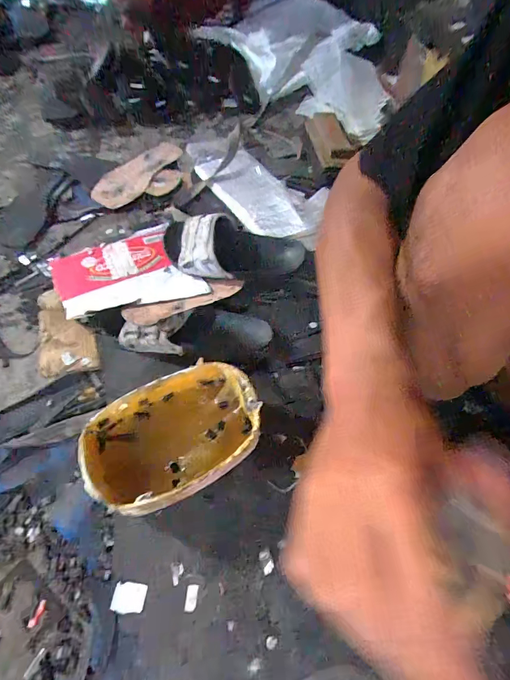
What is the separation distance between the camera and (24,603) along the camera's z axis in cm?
40.2

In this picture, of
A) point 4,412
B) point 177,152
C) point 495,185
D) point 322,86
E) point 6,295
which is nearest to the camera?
point 495,185

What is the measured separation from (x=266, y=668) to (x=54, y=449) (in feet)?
1.153

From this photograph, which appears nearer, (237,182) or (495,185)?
(495,185)

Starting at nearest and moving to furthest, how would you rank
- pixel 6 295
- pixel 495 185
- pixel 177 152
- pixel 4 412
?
1. pixel 495 185
2. pixel 4 412
3. pixel 6 295
4. pixel 177 152

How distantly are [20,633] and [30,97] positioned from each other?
98.1 centimetres

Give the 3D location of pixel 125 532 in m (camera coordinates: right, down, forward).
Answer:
(-0.156, 0.231, 0.436)

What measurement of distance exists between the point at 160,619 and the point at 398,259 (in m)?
0.436

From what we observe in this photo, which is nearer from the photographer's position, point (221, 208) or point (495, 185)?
point (495, 185)

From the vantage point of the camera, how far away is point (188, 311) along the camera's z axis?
22.05 inches

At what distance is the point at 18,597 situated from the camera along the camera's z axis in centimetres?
40.5

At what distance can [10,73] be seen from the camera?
2.545 ft

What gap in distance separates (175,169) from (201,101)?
147mm

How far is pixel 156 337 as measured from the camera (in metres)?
0.512

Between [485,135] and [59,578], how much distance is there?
1.849ft

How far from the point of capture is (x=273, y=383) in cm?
54.0

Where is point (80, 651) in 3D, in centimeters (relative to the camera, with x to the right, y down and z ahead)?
(-18.5, 33.2, 38.6)

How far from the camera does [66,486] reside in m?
0.463

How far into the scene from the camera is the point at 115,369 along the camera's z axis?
53.6cm

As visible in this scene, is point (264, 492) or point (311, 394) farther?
point (311, 394)

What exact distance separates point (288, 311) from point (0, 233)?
54.5cm

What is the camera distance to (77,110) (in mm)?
798

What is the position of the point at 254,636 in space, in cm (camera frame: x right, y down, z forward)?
(0.0, 31.8, 39.0)
